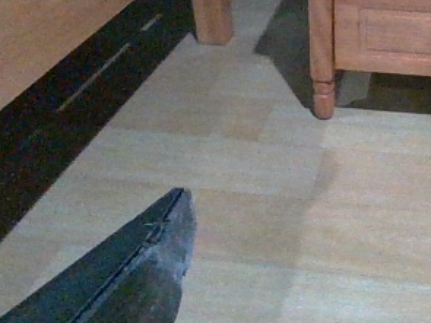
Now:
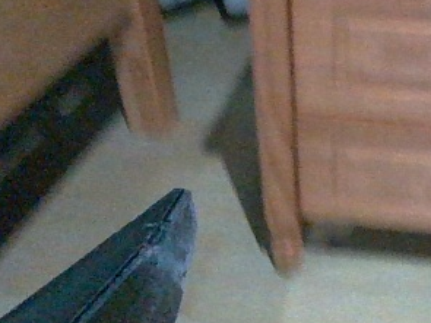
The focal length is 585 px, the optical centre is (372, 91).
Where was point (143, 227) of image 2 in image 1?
on the gripper
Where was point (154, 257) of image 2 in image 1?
on the gripper
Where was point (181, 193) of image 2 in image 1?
on the gripper
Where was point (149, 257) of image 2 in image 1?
on the gripper
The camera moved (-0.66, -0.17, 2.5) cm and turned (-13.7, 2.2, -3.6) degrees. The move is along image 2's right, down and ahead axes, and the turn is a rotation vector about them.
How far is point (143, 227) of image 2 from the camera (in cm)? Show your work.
Same point in image 1: it moves with the camera, so can't triangulate
Estimated depth ≈ 8.7 cm
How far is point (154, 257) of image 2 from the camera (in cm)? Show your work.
Same point in image 1: it moves with the camera, so can't triangulate
Estimated depth ≈ 8.5 cm
